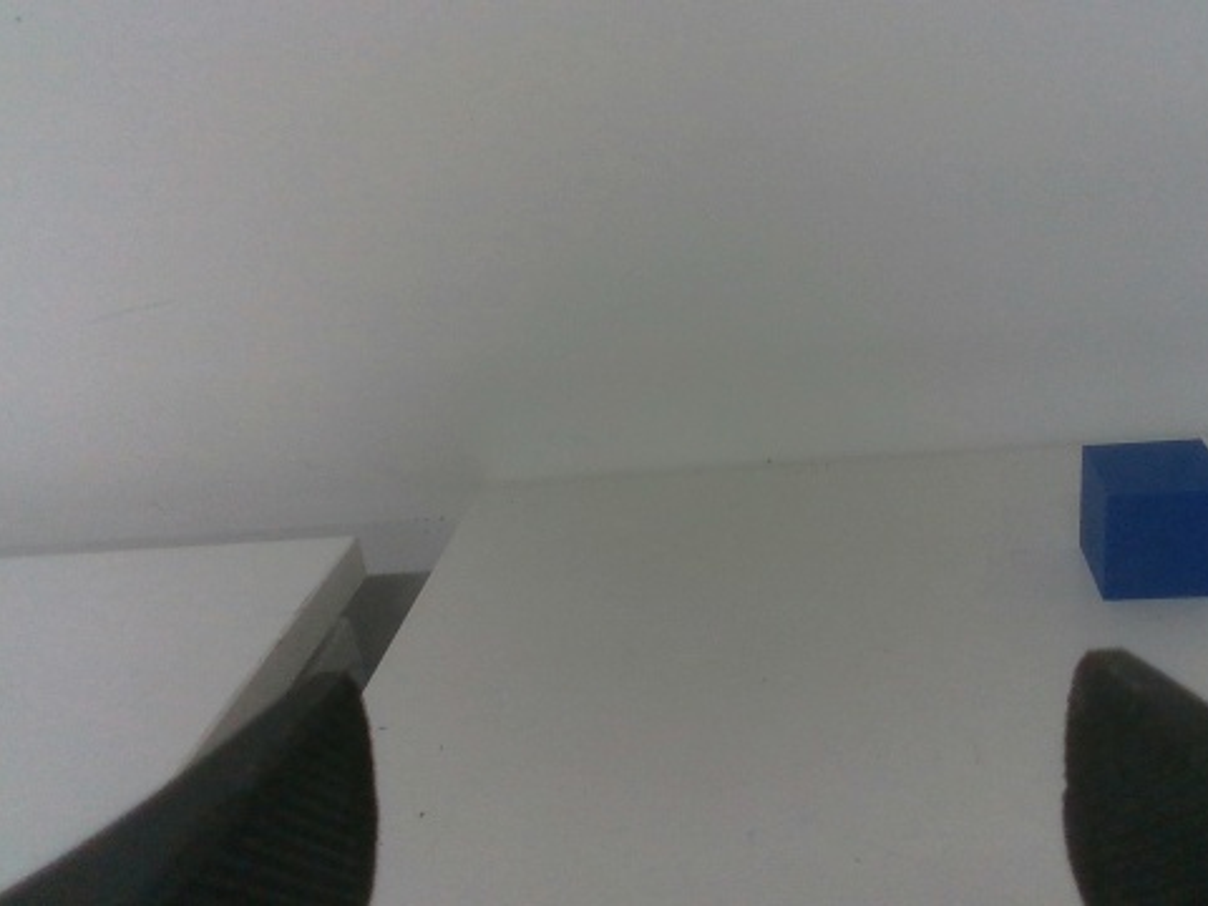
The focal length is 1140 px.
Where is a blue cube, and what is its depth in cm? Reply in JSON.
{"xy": [1153, 486], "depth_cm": 46.8}
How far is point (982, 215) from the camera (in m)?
0.584
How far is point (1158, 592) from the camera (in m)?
0.480
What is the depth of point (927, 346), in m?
0.614
